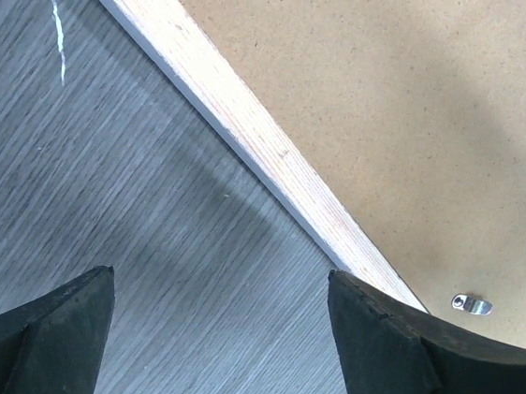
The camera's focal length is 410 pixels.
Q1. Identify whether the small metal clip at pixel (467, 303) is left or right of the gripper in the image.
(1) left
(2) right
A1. 2

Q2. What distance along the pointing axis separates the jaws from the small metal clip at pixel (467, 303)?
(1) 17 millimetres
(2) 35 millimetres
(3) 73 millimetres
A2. 1

